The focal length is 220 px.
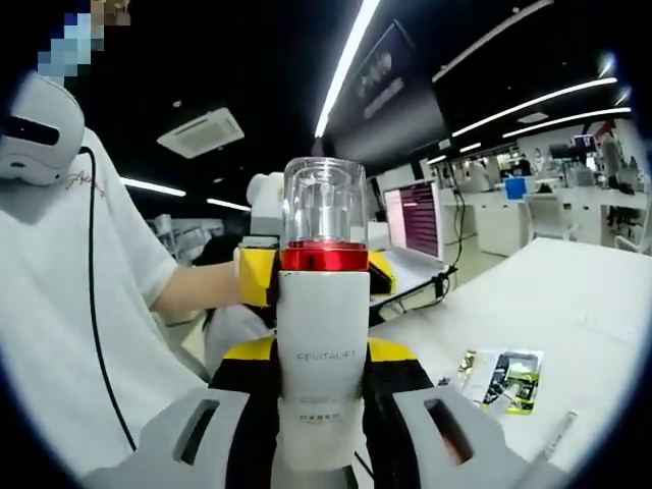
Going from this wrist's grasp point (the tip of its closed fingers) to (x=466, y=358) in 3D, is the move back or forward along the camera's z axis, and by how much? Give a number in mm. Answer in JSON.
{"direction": "forward", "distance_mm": 213}

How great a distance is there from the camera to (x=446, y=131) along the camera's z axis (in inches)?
12.83

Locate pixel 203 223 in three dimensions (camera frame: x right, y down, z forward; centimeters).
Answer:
(-289.5, -53.8, 469.0)

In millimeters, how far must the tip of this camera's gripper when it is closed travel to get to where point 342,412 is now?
52

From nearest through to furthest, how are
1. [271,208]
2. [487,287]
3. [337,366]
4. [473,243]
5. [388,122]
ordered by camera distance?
[337,366] < [271,208] < [388,122] < [487,287] < [473,243]

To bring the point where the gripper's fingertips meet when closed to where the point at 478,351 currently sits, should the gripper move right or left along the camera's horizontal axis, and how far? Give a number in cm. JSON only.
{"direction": "right", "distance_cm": 33.0}

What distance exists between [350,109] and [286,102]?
7.066 ft

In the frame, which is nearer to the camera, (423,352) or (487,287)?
(423,352)

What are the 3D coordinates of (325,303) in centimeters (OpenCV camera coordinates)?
(0.1, 2.4, 8.6)

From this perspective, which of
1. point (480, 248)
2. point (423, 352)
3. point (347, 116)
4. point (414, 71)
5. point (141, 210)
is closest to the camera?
point (414, 71)

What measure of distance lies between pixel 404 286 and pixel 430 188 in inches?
10.64

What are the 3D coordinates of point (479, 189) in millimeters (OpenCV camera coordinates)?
(3560, -1261, 3822)

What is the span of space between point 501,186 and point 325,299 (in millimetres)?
5466

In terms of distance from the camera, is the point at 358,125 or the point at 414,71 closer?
the point at 414,71

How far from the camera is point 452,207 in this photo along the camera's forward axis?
3.233m

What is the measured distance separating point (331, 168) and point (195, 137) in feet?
9.949

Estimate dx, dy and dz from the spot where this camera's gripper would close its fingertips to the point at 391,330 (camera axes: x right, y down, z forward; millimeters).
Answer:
(186, 186, 430)

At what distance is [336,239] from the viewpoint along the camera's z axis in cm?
9.1

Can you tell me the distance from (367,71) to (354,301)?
0.657 m

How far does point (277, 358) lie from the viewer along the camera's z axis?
0.300ft

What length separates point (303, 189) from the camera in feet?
0.304

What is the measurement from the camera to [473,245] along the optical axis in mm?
2906

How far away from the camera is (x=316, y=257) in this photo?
3.49 inches

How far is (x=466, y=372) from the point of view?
304mm

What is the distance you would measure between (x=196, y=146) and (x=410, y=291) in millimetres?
3151

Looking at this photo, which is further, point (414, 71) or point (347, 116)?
point (347, 116)

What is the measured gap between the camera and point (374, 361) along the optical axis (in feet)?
0.270
